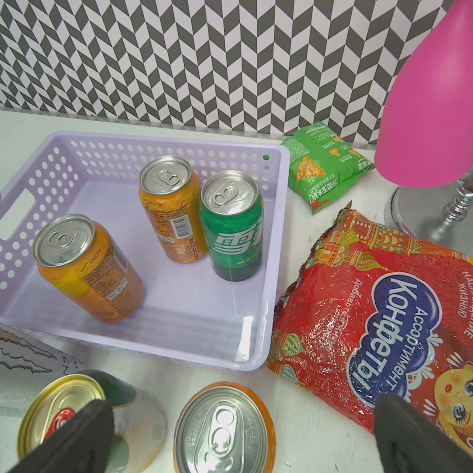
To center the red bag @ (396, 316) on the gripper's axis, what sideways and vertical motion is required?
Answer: 0.157 m to the right and 0.078 m down
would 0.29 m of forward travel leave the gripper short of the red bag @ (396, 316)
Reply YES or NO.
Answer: NO
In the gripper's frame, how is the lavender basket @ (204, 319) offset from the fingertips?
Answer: 0.028 m to the left, 0.118 m down and 0.185 m forward
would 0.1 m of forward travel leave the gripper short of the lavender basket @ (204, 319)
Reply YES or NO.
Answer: YES
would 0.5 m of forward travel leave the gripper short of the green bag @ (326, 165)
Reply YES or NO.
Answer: NO
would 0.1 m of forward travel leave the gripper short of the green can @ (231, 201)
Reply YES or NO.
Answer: YES
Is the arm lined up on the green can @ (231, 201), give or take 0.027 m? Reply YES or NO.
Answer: YES
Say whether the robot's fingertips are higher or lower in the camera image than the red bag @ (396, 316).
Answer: lower
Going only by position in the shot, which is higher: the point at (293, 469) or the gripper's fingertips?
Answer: the gripper's fingertips
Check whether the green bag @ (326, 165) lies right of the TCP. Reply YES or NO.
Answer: YES
